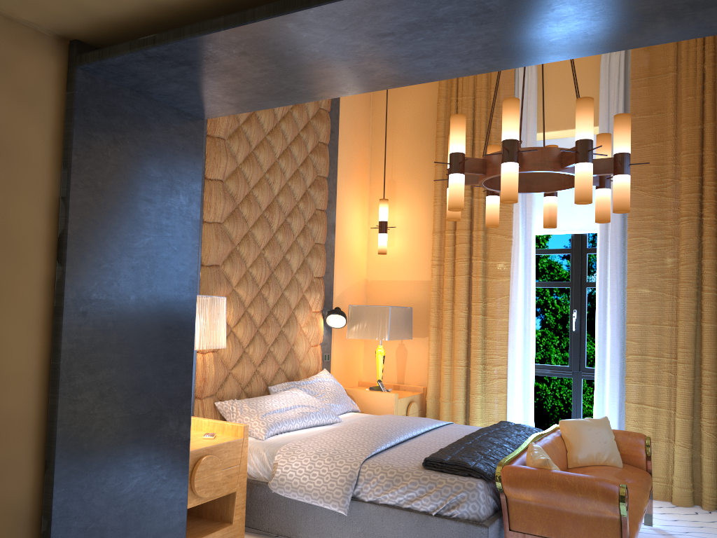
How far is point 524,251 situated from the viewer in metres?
5.41

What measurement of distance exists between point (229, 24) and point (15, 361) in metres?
1.15

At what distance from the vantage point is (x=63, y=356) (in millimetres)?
1930

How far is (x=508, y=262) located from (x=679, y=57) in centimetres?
206

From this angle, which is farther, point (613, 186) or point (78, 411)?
point (613, 186)

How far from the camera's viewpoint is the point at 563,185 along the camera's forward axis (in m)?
3.76

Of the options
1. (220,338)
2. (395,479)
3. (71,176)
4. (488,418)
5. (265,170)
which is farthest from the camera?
(488,418)

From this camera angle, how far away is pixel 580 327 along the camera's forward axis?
5.46m

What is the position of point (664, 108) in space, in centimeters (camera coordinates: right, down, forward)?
(240, -136, 487)

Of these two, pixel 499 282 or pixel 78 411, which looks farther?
pixel 499 282

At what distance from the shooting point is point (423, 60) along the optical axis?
1828 millimetres

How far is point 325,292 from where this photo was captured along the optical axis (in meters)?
5.49

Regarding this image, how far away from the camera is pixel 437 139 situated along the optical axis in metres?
5.75

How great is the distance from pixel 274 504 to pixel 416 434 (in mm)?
1062

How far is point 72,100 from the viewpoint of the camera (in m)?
1.96

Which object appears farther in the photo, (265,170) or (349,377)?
(349,377)

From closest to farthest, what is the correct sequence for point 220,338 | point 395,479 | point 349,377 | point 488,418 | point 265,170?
point 395,479
point 220,338
point 265,170
point 488,418
point 349,377

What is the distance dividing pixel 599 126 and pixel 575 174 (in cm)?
237

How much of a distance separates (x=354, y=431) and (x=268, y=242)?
1635 millimetres

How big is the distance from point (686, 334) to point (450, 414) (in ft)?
6.62

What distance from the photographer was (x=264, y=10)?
5.24ft

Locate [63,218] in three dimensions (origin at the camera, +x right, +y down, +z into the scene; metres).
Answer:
(-0.93, -0.20, 1.95)

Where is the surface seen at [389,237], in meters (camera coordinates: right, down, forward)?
(0.31, -0.45, 6.16)
